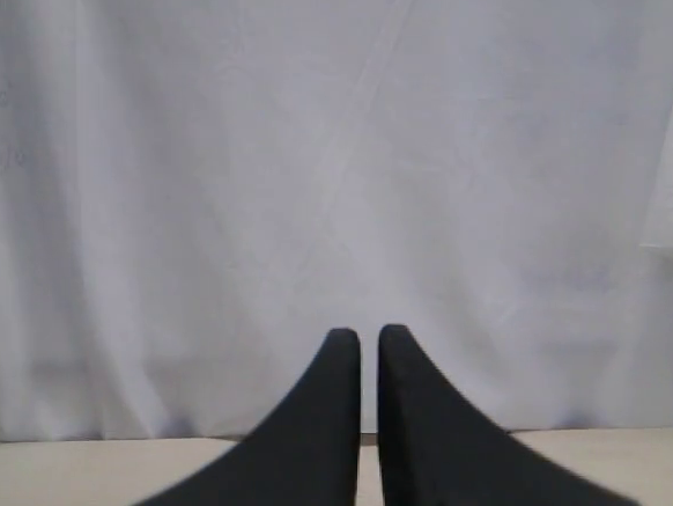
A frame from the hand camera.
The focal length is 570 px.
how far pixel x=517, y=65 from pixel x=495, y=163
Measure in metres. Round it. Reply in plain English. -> The actual distance between pixel x=517, y=65 and pixel x=495, y=163 is close to 0.11 m.
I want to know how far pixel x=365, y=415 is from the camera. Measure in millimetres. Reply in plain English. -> In this image, the depth of pixel x=365, y=415 is roughly 749 mm.
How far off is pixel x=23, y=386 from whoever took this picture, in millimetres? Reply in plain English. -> The distance from the camera to pixel x=23, y=386 is 797 mm.
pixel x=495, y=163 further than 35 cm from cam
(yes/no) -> Yes.
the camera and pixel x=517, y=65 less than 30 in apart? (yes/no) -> Yes.
